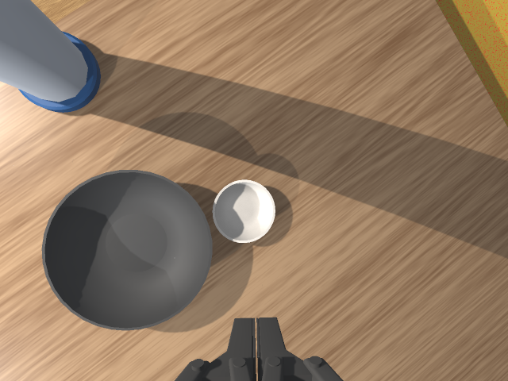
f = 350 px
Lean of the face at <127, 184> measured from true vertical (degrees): 44
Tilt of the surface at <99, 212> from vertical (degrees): 60
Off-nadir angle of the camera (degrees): 11
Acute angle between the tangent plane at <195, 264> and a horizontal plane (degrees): 50
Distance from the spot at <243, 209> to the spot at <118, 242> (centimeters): 16.1
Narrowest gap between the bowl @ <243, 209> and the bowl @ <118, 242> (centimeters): 1.6
